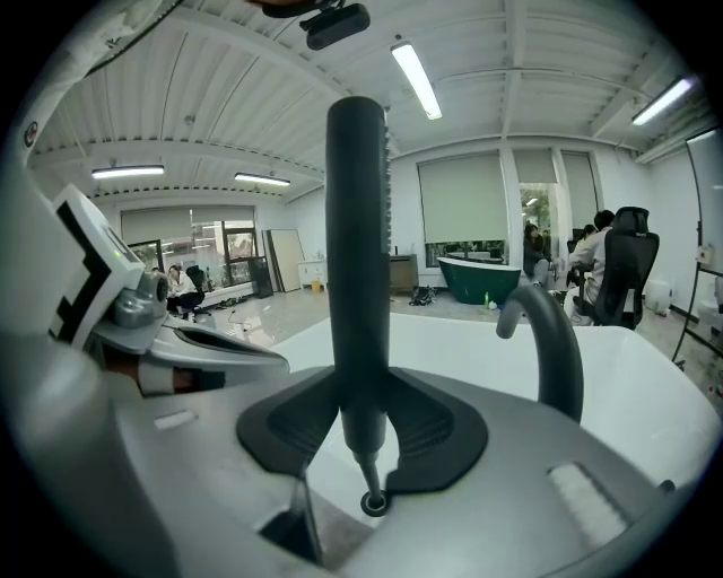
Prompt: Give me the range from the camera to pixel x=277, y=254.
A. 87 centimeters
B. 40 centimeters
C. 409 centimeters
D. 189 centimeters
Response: C.

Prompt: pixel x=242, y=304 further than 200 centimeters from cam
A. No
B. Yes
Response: B.

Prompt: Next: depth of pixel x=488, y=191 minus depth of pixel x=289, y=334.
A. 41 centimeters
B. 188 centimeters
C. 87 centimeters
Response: A.

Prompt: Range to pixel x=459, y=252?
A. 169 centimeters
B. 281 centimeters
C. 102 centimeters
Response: B.

